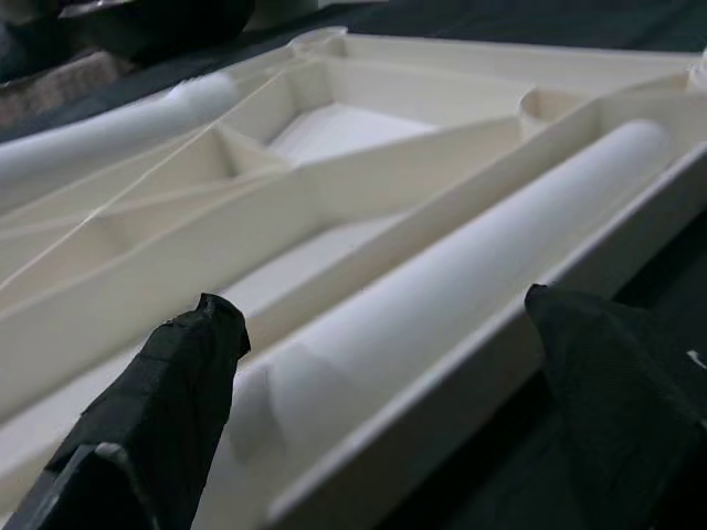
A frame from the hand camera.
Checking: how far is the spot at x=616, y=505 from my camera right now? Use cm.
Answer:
6.9 cm
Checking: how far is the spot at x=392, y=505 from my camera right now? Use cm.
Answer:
9.9 cm
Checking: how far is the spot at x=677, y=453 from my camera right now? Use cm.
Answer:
5.8 cm
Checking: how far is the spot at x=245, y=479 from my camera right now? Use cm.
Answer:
8.7 cm
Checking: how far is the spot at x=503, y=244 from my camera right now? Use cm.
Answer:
12.2 cm
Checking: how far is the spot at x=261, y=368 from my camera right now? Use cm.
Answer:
10.4 cm
